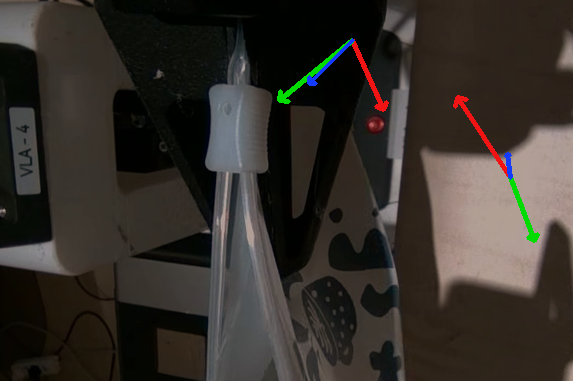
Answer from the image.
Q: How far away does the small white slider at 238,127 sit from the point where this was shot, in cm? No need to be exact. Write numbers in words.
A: Seven centimetres
